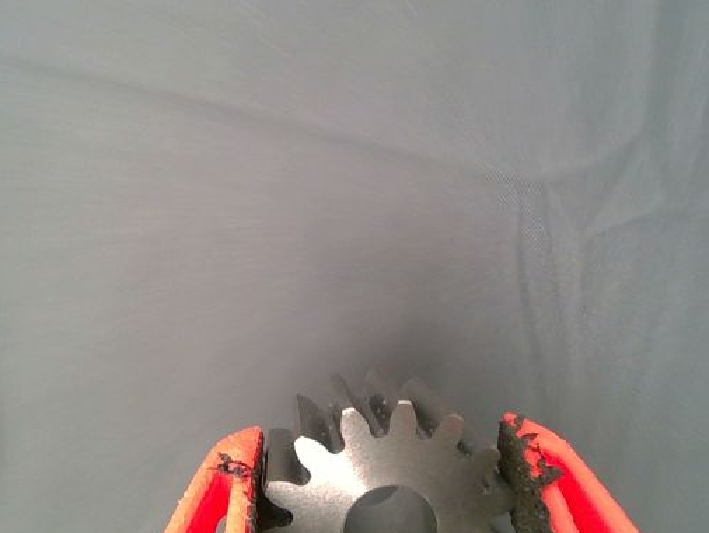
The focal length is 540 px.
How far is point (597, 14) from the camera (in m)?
0.22
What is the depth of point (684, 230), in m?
0.22
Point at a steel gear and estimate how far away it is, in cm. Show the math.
Pixel: (393, 467)
Edge pixels: (284, 509), (511, 502)
Size in pixels = sqrt((511 - 284)^2 + (509 - 502)^2) = 227 px
Real size: about 3.5 cm
Distance = focal length * real size / size in pixels = 540 * 3.5 / 227 = 8.3 cm
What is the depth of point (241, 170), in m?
0.21
